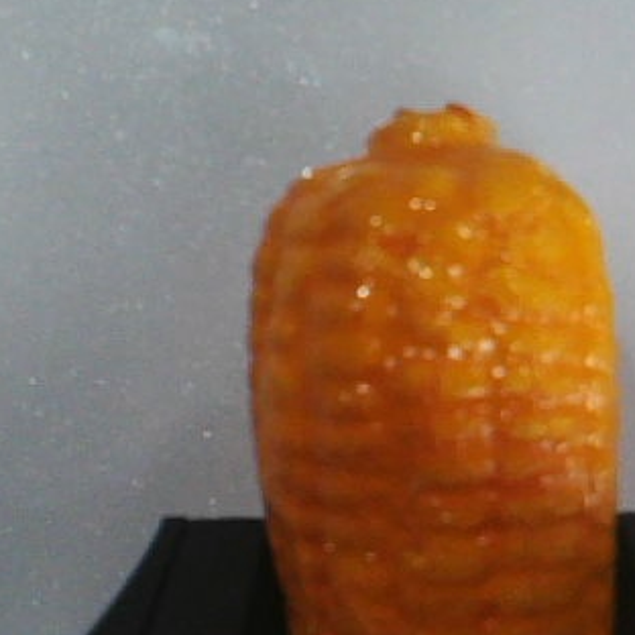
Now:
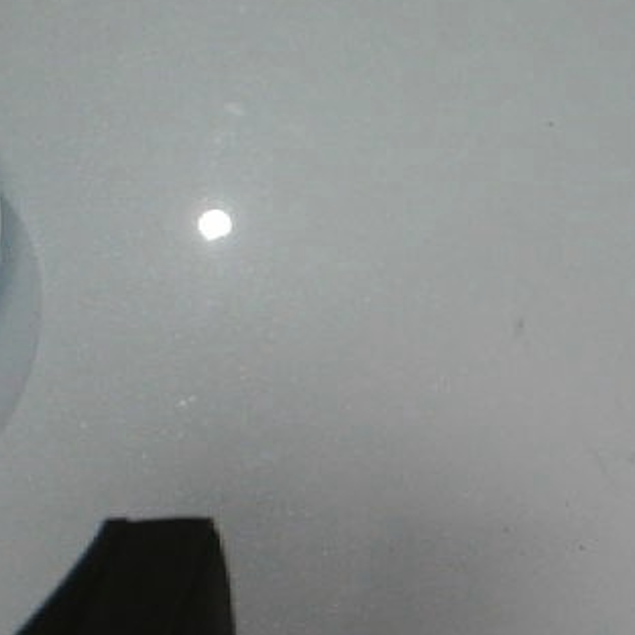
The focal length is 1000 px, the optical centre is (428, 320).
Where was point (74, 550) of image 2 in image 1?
out of view
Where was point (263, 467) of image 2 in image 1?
out of view
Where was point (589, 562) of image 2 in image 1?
out of view
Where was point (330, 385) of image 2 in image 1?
out of view
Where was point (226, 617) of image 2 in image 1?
on the gripper
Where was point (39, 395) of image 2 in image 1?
out of view
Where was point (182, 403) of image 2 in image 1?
out of view
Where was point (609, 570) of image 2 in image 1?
out of view
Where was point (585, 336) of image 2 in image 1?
out of view
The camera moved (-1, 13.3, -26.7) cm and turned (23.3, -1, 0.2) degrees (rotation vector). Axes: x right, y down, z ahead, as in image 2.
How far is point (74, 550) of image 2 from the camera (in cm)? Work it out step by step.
In image 1: out of view, so can't triangulate
Estimated depth ~ 33.2 cm
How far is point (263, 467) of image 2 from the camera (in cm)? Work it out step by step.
In image 1: out of view, so can't triangulate
Estimated depth ~ 34.4 cm
